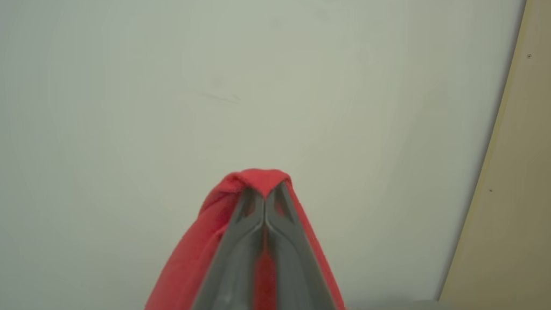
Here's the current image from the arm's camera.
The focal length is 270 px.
In terms of distance from the camera, by what margin does point <440, 4> exceed point <158, 196>, in millimeters? Number only. Answer: 88
camera to point <86, 89> distance pls
(in millimeters) Number only. Answer: 405
Find the distance between point <62, 65> and the camera. (in millimeters) Number only. Answer: 390
Point <62, 221> is less than 300 millimeters from camera, true? (Y/N) Answer: N
Looking at this photo, is point <301, 27> or point <82, 138> farther from where the picture was taken? Answer: point <301, 27>
Say how far point <62, 221> is from point <62, 65>. (in millimeters) Number only. Answer: 254
Could you tell me how far apart point <82, 138> and point <86, 89> really are, in millimeters? Number only. Answer: 78
